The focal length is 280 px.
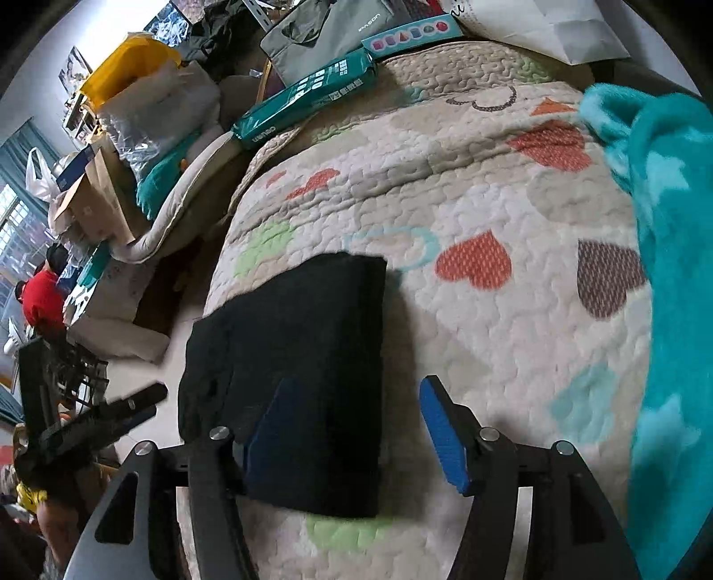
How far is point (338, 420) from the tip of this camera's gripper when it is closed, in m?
0.025

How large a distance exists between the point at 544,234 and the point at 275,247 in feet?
0.966

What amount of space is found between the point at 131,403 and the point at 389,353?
8.19 inches

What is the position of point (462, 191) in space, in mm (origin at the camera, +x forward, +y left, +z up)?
(243, -109, 116)

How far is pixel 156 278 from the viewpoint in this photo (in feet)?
3.391

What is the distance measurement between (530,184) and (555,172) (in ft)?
0.116

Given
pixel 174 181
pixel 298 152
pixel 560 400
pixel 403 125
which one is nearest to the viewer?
pixel 560 400

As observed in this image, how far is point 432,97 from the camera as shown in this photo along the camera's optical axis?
0.366 m

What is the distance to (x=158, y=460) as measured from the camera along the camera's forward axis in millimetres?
62

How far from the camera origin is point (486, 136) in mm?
227

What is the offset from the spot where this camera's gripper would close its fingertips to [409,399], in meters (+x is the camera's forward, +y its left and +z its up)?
(0.052, -0.038, -0.027)

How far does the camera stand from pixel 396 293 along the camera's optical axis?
229mm

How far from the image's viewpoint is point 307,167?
395mm

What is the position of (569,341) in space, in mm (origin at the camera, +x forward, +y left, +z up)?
(144, -148, -23)

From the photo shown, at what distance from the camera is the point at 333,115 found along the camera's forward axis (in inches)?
17.01

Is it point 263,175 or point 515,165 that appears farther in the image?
point 263,175

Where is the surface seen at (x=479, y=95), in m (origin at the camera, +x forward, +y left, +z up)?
(0.294, -0.193, 0.326)

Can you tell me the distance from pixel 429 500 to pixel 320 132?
57.3 cm

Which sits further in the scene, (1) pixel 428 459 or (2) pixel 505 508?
(1) pixel 428 459

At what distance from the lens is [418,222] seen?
25.2cm

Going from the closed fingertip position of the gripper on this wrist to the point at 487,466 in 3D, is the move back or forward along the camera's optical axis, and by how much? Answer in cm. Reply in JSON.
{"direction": "back", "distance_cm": 6.6}

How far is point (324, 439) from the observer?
0.424 ft

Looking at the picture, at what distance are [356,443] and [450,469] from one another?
74mm

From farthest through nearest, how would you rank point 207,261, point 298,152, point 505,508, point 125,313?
point 207,261, point 125,313, point 298,152, point 505,508

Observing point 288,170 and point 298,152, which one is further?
point 298,152

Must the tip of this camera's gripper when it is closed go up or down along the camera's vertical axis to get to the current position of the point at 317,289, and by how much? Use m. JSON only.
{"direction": "up", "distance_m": 0.049}

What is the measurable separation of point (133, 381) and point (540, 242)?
65.47 inches
